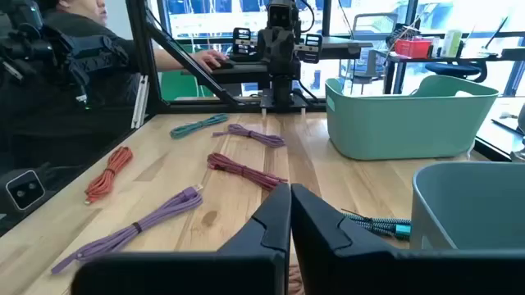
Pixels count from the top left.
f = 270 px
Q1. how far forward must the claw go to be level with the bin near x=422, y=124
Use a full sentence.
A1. In the gripper's forward direction, the gap from the tips to the bin near x=422, y=124 measures 13 inches.

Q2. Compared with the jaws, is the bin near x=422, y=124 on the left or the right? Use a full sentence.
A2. In the photo, the bin near x=422, y=124 is found to the right of the gripper.

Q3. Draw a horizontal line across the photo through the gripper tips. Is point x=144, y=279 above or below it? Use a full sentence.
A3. In the photo, point x=144, y=279 is below the gripper tips.

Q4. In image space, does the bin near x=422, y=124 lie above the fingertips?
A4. Yes.

